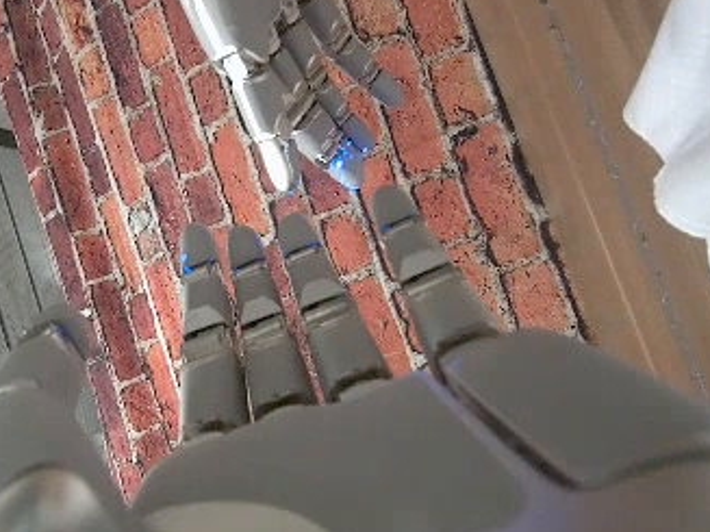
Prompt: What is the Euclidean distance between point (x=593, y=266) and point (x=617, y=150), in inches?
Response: Close to 7.9 inches.

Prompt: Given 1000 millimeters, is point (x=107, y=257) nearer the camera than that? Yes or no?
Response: yes

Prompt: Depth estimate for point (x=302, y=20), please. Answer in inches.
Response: Depth: 12.3 inches.

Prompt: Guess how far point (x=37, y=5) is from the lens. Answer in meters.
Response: It's roughly 0.843 meters from the lens.

